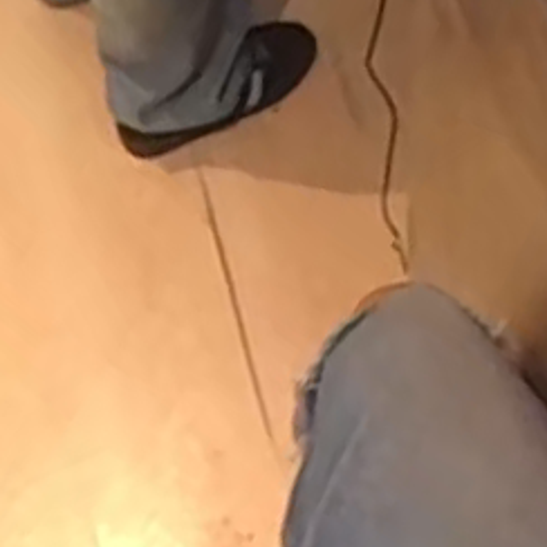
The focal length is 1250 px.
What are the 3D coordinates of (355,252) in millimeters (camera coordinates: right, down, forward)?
(88, -23, 1336)

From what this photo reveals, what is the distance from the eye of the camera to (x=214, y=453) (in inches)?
51.46

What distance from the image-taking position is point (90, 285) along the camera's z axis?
1415 mm

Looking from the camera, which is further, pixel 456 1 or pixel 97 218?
pixel 97 218

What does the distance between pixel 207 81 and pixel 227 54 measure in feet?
0.14

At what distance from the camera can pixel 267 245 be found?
139.2cm

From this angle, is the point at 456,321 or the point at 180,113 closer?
the point at 456,321

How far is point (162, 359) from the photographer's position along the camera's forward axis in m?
1.39

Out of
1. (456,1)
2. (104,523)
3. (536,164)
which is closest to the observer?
(536,164)

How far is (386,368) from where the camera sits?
60.9 cm

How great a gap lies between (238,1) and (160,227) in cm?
27.8

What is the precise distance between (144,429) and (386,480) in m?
0.79

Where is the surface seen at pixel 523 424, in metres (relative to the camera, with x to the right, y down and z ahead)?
(0.120, 0.073, 0.595)

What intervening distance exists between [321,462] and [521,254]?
147mm

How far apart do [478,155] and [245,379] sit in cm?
72.2

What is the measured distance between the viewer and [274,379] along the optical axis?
1.35 metres

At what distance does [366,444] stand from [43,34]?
1078 mm

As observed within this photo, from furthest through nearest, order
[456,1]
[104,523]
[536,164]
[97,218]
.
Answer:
[97,218] > [104,523] > [456,1] > [536,164]

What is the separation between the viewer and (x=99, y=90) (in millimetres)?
1501

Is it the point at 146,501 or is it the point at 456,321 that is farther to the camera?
the point at 146,501

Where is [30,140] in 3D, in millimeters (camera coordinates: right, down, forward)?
(-284, -157, 1490)

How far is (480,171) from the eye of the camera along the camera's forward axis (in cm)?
68.6

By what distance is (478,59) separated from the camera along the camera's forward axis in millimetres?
632
